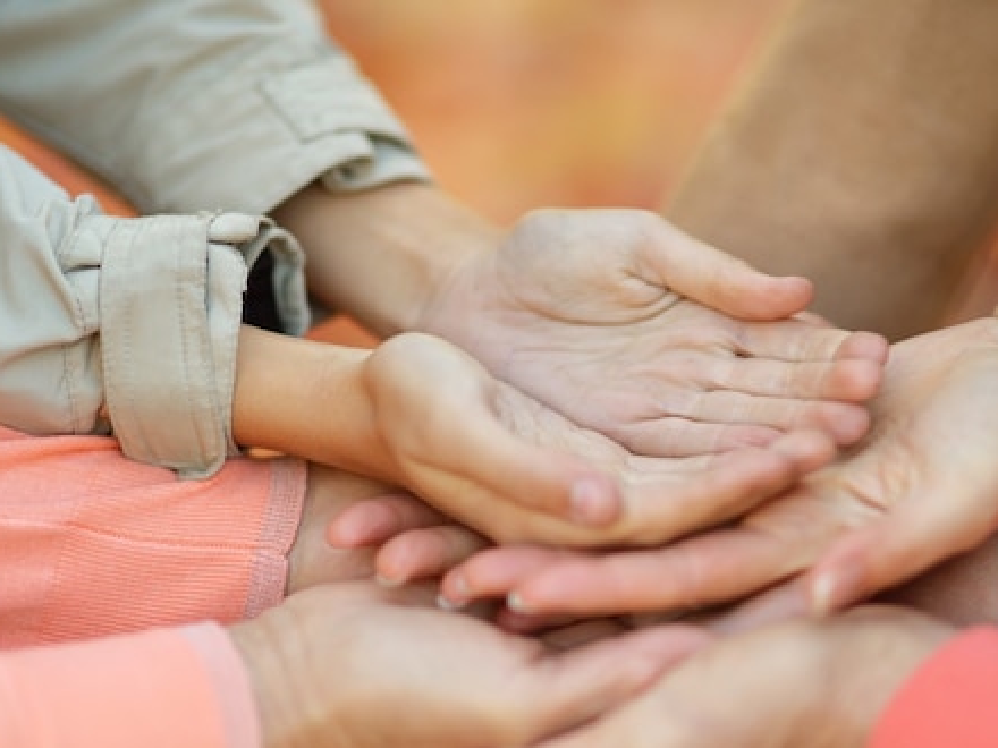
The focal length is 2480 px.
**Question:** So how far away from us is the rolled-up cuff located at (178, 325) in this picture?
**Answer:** 661mm.

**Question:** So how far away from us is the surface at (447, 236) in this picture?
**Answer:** 765mm.

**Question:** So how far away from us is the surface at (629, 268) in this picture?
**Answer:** 697mm.

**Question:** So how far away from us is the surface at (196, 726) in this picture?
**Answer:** 581mm.

